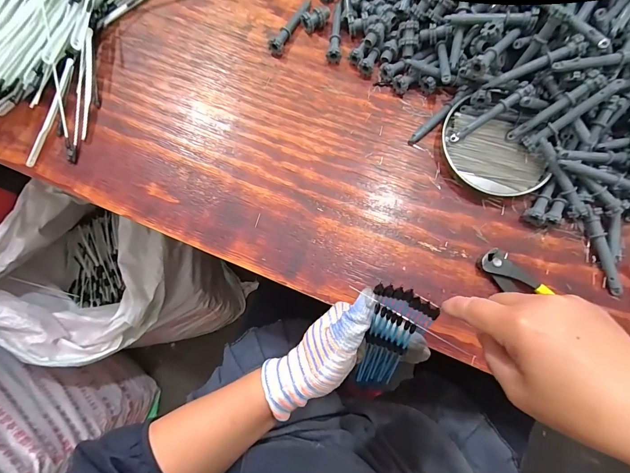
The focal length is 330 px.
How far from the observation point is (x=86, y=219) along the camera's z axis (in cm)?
84.9

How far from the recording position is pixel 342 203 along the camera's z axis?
1.297 feet

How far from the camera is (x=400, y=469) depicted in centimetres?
42.4

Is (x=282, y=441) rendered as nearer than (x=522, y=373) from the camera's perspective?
No

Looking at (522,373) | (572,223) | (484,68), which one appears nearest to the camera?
(522,373)

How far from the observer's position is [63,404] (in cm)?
70.4

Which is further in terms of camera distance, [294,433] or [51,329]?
[51,329]

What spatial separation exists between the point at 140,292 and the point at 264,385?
1.452 ft

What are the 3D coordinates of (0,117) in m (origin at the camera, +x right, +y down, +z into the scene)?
(-0.392, -0.149, 0.414)

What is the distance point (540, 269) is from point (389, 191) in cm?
19.0

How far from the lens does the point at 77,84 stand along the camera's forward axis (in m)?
0.411

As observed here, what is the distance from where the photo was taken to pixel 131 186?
395 mm

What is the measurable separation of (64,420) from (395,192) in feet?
2.610

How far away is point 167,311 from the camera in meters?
0.765

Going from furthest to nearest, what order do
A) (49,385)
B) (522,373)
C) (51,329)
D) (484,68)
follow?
(49,385) → (51,329) → (484,68) → (522,373)

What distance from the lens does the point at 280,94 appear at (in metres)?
0.427

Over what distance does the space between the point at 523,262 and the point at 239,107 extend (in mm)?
387

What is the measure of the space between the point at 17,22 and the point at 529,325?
23.64 inches

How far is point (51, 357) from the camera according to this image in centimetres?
62.4

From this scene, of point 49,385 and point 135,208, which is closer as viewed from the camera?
point 135,208

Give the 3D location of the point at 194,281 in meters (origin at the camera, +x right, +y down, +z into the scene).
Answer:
(-0.281, 0.103, 0.777)

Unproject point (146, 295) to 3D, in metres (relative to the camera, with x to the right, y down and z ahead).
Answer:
(-0.321, 0.111, 0.636)

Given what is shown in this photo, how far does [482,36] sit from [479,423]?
474 millimetres
